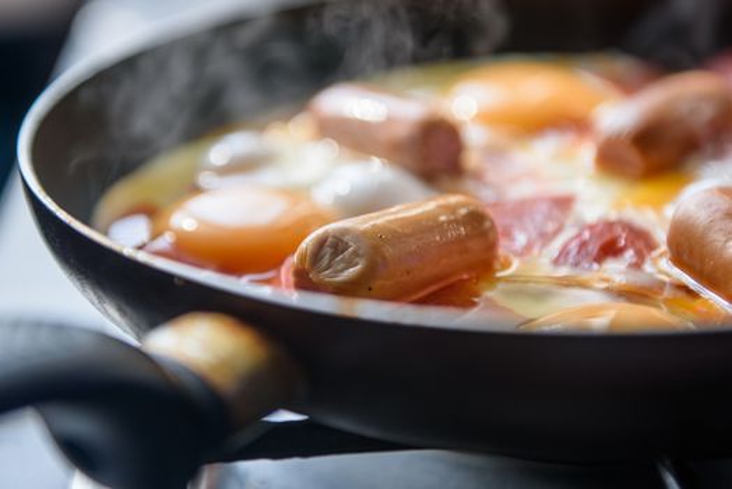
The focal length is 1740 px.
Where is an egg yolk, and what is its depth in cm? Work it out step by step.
Position in the image: (240, 227)
Opposite edges: (155, 232), (331, 220)
Size in pixels = √((331 − 155)² + (232 − 220)²) = 176 px
Physical size ≈ 4.6 cm
Depth = focal length × physical size / size in pixels = 1740 × 4.6 / 176 = 45.5 cm
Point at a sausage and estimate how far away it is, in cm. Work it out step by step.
Position in the image: (400, 250)
Opposite edges: (294, 270), (496, 231)
Size in pixels = √((496 − 294)² + (270 − 231)²) = 206 px
Physical size ≈ 4.8 cm
Depth = focal length × physical size / size in pixels = 1740 × 4.8 / 206 = 40.5 cm
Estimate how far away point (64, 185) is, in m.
0.48
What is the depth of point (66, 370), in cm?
32.9
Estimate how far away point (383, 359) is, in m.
0.35
